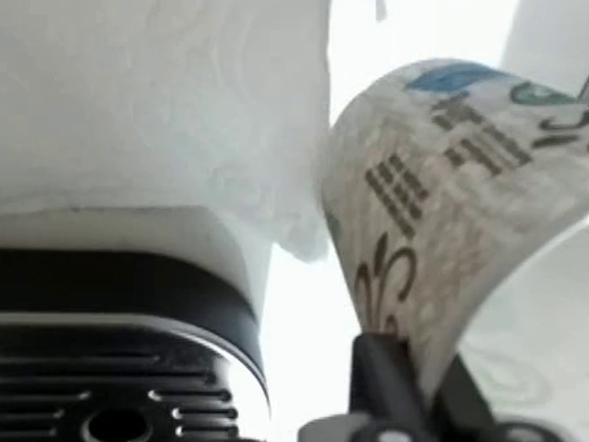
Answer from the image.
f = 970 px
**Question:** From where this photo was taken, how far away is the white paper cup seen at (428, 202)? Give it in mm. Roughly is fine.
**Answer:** 179 mm

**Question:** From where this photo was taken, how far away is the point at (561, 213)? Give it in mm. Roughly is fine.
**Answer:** 147 mm

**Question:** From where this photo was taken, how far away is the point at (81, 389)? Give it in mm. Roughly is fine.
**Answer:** 345 mm

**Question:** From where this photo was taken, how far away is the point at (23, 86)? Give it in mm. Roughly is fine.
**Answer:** 302 mm

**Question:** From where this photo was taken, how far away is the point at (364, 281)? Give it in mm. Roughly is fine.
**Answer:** 198 mm

